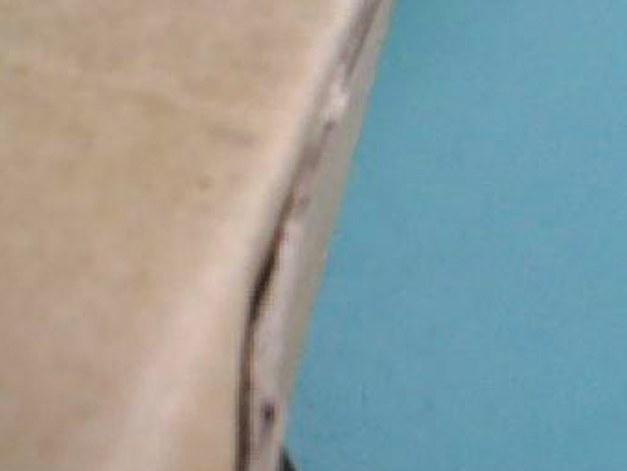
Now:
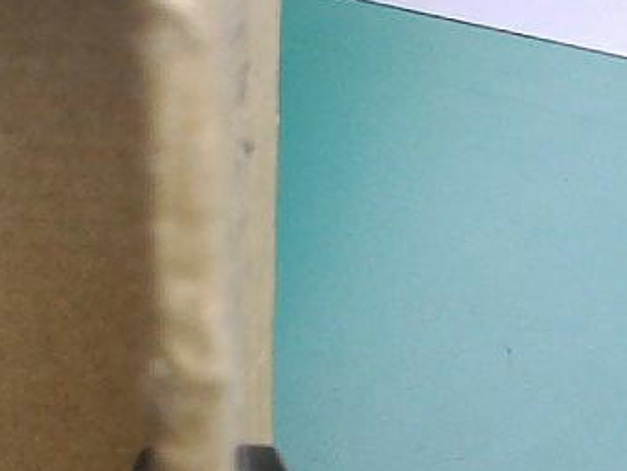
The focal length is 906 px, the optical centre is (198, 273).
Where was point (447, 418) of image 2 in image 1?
[581, 247]
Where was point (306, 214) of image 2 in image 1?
out of view
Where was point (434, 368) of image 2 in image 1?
[578, 183]
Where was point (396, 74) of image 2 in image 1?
out of view
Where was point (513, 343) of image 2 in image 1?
out of view
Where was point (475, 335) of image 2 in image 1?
out of view
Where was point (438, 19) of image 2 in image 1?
out of view
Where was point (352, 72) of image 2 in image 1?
out of view
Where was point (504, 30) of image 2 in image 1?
out of view
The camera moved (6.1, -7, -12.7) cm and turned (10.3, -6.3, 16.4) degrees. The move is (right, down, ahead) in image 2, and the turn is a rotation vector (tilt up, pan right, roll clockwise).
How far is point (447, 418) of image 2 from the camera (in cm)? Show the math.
Match in image 1: (581, 247)
Lens distortion: small
Without the rotation = (581, 247) rotated by (-10.3, 6.3, -16.4) degrees = (703, 283)
Shift in x = 703 - 447 = 256 px
Pixels from centre = 703 - 198 = 505 px
Depth = (focal length * move right - pixels from centre * move ahead) / shift = (906 * 6.1 - 505 * (-12.7)) / 256 = (5526.6 - (-6413.5)) / 256 = 11940.1 / 256 = 46.6 cm
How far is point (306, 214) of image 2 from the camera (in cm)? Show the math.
Match in image 1: out of view, so can't triangulate
Depth by eye ≈ 54.5 cm
